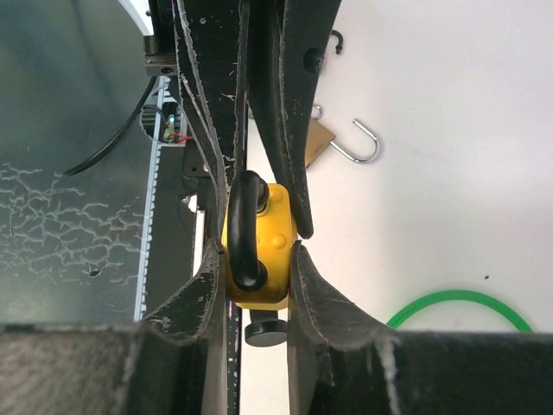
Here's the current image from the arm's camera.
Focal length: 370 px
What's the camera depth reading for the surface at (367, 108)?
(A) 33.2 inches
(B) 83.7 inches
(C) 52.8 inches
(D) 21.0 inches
(D)
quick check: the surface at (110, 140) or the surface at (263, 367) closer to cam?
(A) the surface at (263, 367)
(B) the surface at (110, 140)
(A)
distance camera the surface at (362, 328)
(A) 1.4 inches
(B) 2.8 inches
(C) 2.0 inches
(B)
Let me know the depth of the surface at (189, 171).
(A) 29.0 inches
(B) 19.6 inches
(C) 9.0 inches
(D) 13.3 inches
(B)
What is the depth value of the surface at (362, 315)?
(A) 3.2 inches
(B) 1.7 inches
(A)
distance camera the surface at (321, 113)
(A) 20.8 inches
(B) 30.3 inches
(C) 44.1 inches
(A)
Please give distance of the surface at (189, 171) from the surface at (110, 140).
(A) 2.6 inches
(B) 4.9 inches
(B)
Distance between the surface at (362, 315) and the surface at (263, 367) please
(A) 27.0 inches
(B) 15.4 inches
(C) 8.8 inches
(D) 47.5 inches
(B)
